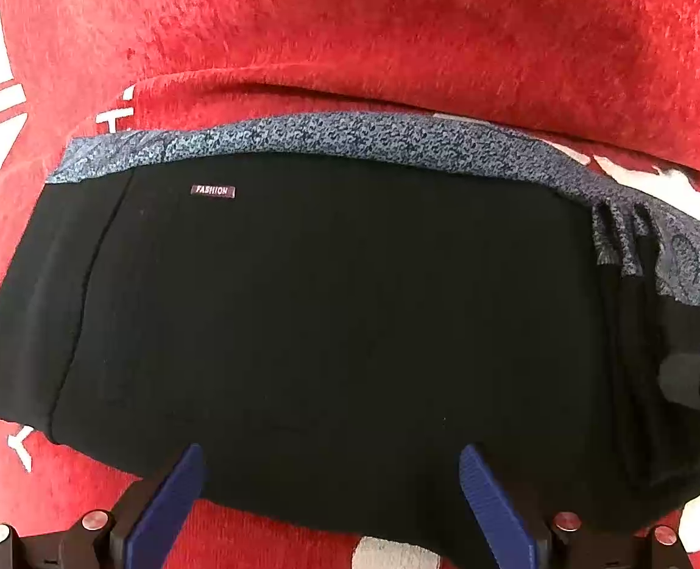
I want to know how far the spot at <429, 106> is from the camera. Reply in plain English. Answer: The spot at <429, 106> sits 9.3 inches from the camera.
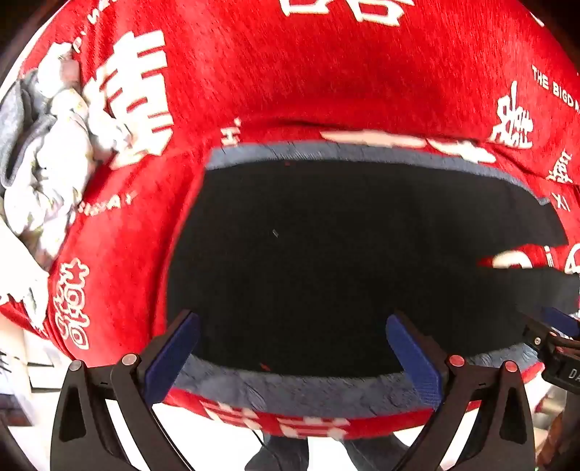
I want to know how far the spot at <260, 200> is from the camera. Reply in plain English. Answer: The spot at <260, 200> sits 10.9 inches from the camera.
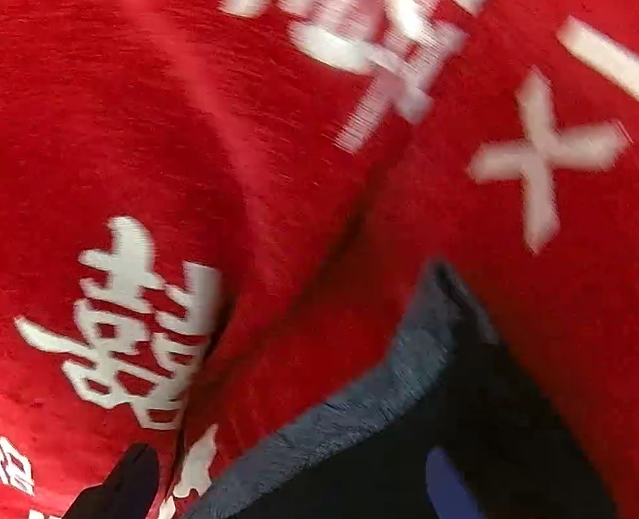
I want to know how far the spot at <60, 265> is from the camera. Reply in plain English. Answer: The spot at <60, 265> sits 9.1 inches from the camera.
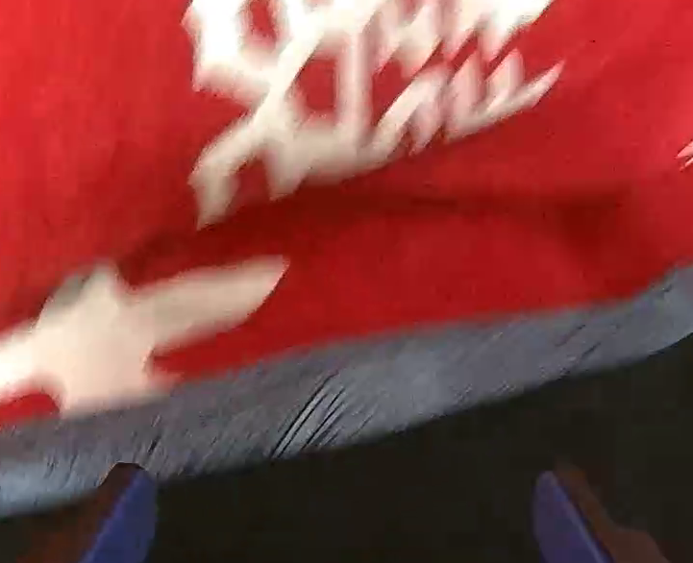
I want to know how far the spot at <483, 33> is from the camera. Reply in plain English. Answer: The spot at <483, 33> sits 9.8 inches from the camera.
